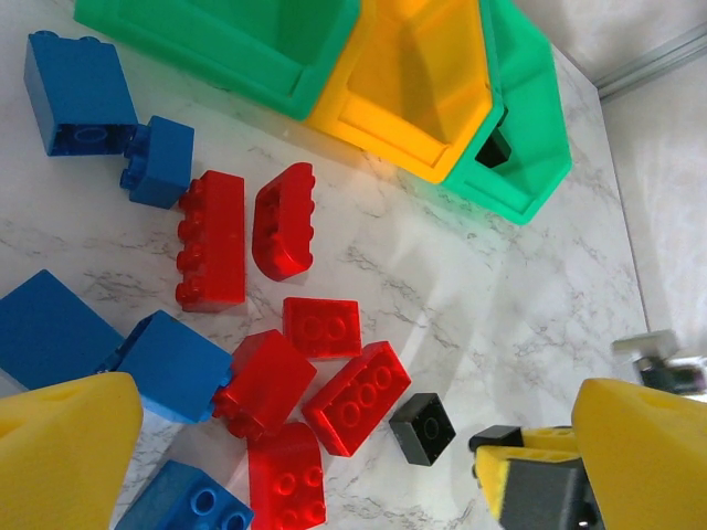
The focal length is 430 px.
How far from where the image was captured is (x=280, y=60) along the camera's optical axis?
0.764ft

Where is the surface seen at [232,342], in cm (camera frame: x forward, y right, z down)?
(22.5, -6.2, 4.2)

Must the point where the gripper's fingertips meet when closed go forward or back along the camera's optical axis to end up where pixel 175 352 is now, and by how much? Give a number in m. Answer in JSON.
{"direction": "forward", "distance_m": 0.080}

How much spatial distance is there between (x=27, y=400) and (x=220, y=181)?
0.14 meters

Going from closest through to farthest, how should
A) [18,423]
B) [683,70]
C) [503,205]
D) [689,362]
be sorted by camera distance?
[18,423]
[689,362]
[503,205]
[683,70]

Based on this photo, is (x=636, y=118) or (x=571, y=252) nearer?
(x=571, y=252)

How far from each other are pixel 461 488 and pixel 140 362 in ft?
0.80

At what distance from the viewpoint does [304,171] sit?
242 millimetres

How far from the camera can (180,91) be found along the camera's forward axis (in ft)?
0.79

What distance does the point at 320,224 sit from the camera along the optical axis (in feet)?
0.93

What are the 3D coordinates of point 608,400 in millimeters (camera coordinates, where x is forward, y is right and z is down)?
(83, 49, 26)

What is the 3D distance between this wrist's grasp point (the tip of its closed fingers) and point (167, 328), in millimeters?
111

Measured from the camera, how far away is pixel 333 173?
301 mm

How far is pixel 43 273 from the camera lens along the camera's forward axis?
0.15 meters

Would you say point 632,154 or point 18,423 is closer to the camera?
point 18,423

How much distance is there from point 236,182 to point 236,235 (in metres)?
0.03

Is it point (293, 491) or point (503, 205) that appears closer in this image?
point (293, 491)

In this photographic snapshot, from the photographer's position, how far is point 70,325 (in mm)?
155

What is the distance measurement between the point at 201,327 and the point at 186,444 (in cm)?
5.5

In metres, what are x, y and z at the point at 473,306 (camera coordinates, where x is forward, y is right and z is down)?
(0.366, 0.103, 0.037)

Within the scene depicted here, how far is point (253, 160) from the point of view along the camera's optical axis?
0.858 feet

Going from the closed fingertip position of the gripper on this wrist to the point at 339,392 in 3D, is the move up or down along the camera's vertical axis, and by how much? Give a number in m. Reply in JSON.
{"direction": "down", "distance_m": 0.041}

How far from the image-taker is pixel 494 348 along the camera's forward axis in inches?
14.63

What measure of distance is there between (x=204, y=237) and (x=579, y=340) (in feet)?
1.43

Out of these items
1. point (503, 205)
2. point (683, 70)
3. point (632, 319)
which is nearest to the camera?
point (503, 205)

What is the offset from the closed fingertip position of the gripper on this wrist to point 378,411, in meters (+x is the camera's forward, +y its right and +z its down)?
(0.153, 0.014, 0.055)

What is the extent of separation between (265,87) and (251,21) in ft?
0.27
